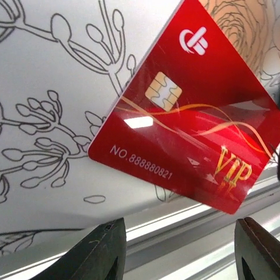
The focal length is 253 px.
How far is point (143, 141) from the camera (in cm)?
7.9
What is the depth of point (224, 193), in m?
0.12
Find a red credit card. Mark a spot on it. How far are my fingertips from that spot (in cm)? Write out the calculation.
Where the fingertips would meet: at (181, 230), depth: about 9.5 cm
Red credit card: at (191, 116), depth: about 8.6 cm
Ahead = object depth - fingertip depth = 8.6 - 9.5 = -0.9 cm
Right of the fingertips: about 0.3 cm
Down from the fingertips: about -4.2 cm
Distance = sqrt(ahead^2 + right^2 + down^2) = sqrt((-0.9)^2 + 0.3^2 + (-4.2)^2) = 4.3 cm
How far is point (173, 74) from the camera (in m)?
0.08
